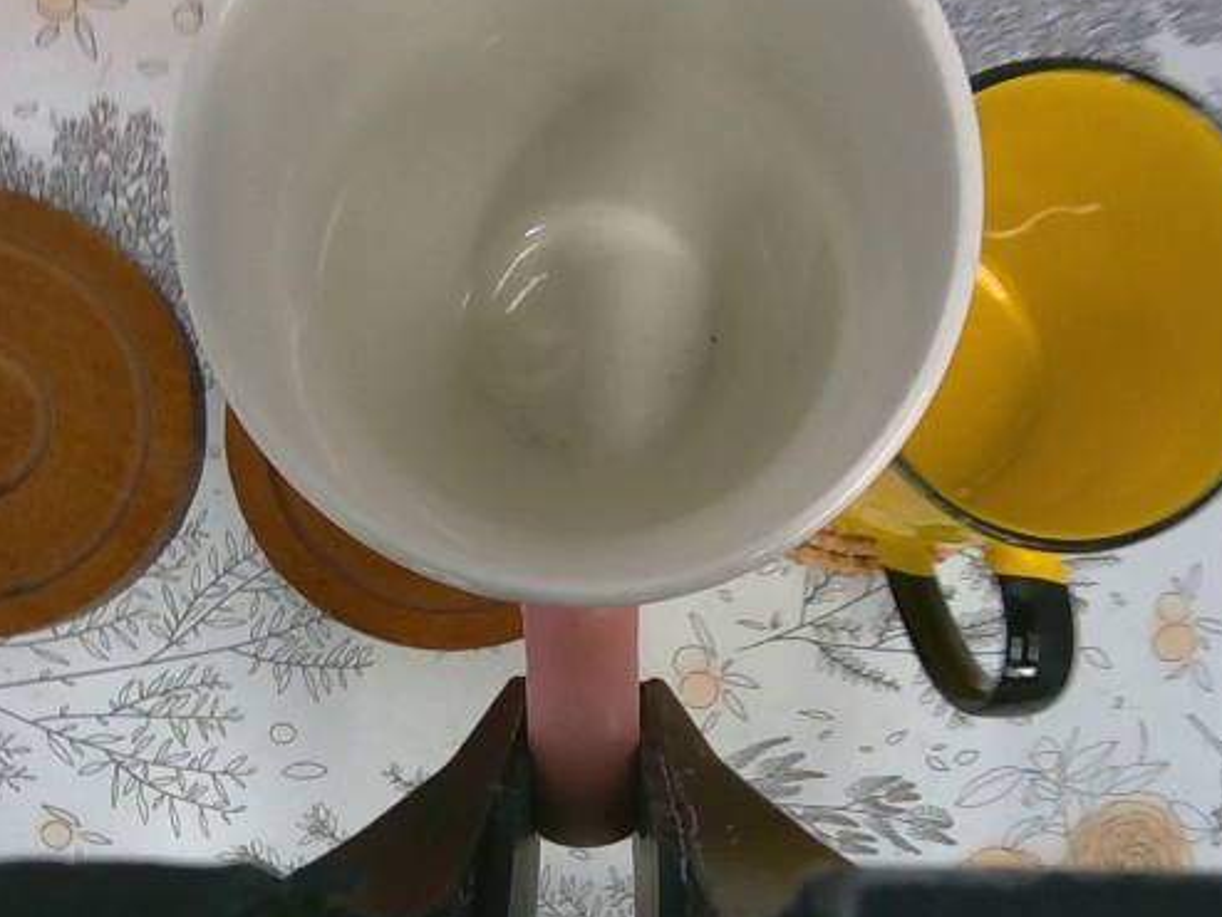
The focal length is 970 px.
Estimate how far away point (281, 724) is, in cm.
25.0
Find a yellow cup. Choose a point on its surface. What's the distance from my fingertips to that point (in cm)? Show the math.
Where the fingertips would meet: pixel (589, 700), depth ≈ 14.9 cm
Yellow cup: pixel (1121, 363), depth ≈ 21.7 cm
Ahead = object depth - fingertip depth = 21.7 - 14.9 = 6.8 cm
Right of the fingertips ≈ 12.0 cm
Down from the fingertips ≈ -6.7 cm
Total distance = √(ahead² + right² + down²) = √(6.8² + 12.0² + (-6.7)²) = 15.3 cm
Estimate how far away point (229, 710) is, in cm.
24.8
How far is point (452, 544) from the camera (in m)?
0.10
